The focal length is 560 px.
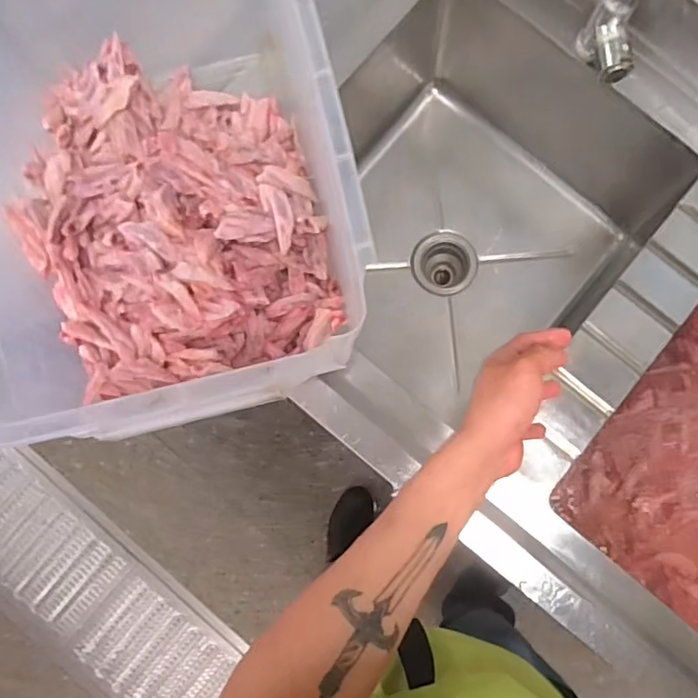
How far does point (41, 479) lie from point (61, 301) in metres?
1.021

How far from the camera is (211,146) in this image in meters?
0.624

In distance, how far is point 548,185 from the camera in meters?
0.958

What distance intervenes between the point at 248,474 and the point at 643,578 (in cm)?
91.8

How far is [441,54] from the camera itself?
3.096ft

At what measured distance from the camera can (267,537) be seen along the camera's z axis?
1.358m

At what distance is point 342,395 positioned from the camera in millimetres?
680

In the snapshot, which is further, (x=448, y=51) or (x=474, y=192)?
(x=474, y=192)

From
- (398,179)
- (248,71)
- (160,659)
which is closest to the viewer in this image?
(248,71)

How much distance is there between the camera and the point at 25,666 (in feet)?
4.439

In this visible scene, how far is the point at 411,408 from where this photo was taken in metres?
0.674

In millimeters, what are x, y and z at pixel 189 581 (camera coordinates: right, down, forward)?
(-388, 582, 1352)

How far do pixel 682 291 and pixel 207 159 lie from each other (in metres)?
0.588

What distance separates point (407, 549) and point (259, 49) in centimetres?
63.6

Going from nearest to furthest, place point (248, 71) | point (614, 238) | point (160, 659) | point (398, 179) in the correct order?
1. point (248, 71)
2. point (614, 238)
3. point (398, 179)
4. point (160, 659)

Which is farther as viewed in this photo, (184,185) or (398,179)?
(398,179)

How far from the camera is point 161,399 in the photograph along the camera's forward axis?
464 mm

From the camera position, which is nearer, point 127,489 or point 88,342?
point 88,342

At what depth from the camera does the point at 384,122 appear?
98.9 cm

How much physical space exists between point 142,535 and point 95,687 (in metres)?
0.369

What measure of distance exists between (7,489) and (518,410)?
1.460 m

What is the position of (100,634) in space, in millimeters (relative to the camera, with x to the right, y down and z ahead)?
(-606, 710, 1346)

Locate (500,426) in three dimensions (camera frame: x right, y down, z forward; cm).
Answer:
(11.4, 5.9, 40.1)
